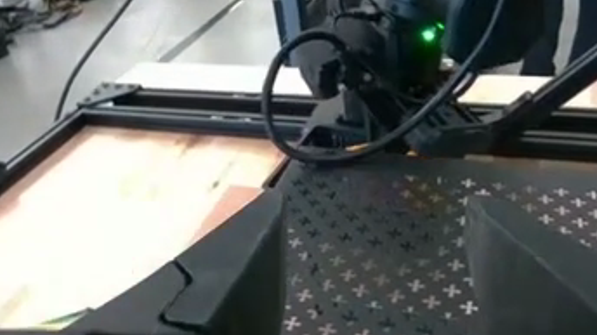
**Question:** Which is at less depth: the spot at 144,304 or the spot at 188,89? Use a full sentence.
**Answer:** Between the spot at 144,304 and the spot at 188,89, the lens is nearest to the spot at 144,304.

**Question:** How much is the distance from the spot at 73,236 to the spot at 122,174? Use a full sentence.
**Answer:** The spot at 122,174 lies at a distance from the spot at 73,236 of about 105 millimetres.

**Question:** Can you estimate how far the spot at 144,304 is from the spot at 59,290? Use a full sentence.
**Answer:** Between the spot at 59,290 and the spot at 144,304, the distance is 474 millimetres.

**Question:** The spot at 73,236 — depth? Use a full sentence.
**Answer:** The distance between the lens and the spot at 73,236 is 557 millimetres.

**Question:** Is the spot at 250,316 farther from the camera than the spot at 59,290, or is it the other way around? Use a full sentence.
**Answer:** As for the spot at 250,316 and the spot at 59,290, the farther away is the spot at 59,290.

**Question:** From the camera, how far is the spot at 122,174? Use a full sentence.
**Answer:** The camera sees the spot at 122,174 at a depth of 641 millimetres.

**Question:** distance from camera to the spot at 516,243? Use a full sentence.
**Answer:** Along the camera's viewing axis, the spot at 516,243 is 81 millimetres out.

